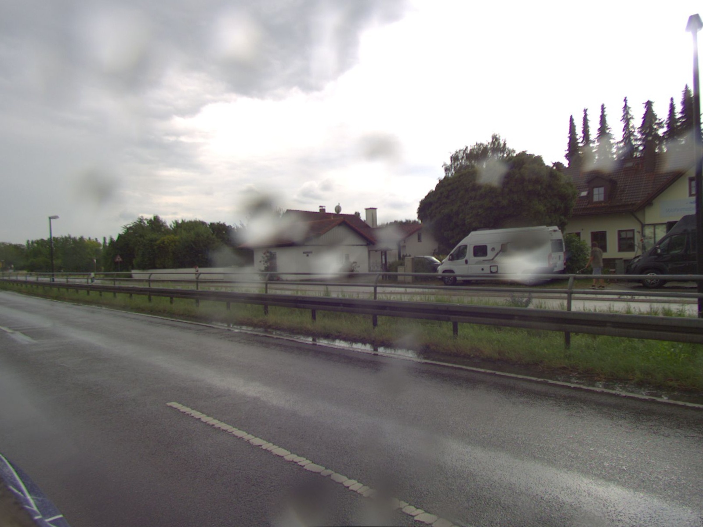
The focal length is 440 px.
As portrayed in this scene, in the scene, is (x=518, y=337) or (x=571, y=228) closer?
(x=518, y=337)

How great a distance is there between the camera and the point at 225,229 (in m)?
67.4

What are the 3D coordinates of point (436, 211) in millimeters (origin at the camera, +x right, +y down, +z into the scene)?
(5000, -2969, 25384)

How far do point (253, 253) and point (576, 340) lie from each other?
106 feet

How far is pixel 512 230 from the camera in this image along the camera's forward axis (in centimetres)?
1955

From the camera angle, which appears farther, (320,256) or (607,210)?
(320,256)

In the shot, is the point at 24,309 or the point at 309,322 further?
the point at 24,309

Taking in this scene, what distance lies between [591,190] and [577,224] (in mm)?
2402

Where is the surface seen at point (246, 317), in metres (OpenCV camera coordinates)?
(-2.88, 1.44, 12.14)

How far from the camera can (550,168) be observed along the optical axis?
23.4 meters

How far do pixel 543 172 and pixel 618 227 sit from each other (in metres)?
9.75

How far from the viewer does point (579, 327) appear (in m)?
6.17

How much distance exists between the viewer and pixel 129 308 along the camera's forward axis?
1663 cm

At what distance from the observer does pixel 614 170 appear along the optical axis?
3151 centimetres

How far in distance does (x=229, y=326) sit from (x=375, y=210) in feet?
145

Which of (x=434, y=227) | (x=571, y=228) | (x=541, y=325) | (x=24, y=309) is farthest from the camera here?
(x=571, y=228)

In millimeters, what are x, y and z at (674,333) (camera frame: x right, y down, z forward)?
(4067, 862, 5390)

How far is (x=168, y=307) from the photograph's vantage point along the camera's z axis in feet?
48.8

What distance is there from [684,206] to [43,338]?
103ft

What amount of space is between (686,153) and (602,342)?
1201 inches

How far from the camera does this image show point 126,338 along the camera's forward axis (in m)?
9.69

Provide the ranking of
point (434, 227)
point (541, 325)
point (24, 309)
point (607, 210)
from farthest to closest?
point (607, 210)
point (434, 227)
point (24, 309)
point (541, 325)

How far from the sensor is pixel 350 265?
35.6 m
